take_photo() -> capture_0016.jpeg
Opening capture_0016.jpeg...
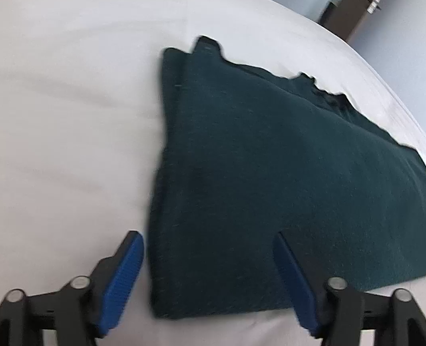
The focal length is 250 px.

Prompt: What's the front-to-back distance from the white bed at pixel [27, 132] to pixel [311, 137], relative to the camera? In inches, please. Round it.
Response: 3

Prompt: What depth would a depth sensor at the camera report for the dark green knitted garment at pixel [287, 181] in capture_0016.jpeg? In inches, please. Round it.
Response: 7

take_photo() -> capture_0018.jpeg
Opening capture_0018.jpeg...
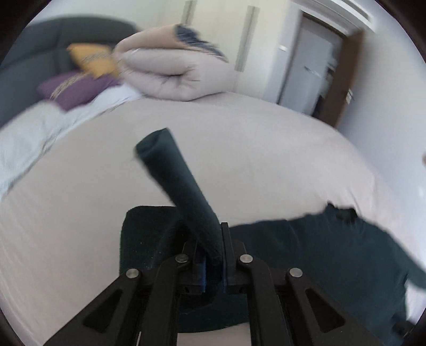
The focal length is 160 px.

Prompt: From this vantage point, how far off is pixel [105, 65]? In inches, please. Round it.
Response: 22

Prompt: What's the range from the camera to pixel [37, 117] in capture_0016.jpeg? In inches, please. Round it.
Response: 5

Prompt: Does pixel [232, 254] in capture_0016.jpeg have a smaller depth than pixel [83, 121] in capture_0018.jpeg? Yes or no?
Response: yes

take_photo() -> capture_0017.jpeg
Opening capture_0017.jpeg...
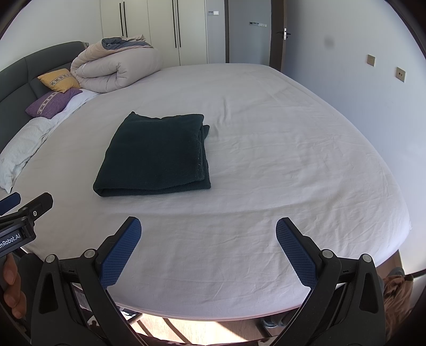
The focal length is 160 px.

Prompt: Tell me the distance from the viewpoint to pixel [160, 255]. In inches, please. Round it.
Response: 8

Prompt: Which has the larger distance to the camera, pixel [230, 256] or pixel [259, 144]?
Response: pixel [259, 144]

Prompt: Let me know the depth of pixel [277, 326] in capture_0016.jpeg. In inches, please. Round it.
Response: 5

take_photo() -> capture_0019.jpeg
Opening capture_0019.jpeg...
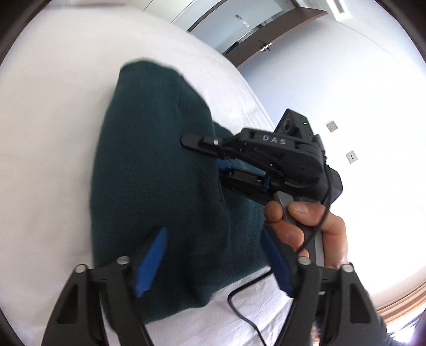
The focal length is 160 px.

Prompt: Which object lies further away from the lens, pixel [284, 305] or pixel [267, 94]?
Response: pixel [267, 94]

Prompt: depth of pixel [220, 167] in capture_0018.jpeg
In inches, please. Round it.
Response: 13

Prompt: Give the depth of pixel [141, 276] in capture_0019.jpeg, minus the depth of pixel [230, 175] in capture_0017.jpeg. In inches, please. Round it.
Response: -9

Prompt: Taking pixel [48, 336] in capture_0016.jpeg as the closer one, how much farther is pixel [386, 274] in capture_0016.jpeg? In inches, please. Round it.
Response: 4

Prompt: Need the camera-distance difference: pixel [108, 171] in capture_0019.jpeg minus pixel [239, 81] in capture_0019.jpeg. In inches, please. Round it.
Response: -26

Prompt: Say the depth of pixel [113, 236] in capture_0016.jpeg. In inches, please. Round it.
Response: 5

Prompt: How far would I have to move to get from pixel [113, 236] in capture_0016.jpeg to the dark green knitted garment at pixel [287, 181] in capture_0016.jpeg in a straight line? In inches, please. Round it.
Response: 5

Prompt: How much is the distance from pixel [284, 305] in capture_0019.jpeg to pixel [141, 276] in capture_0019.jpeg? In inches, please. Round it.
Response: 12

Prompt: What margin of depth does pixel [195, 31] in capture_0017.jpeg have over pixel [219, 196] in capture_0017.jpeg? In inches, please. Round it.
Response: 53

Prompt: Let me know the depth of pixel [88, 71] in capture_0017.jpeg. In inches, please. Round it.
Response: 33

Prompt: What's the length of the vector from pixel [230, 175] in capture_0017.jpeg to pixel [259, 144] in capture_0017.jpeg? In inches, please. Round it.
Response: 5

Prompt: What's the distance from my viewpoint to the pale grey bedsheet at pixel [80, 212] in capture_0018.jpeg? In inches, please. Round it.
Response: 8

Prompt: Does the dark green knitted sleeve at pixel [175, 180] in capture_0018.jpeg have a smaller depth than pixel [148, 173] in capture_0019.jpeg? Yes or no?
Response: yes

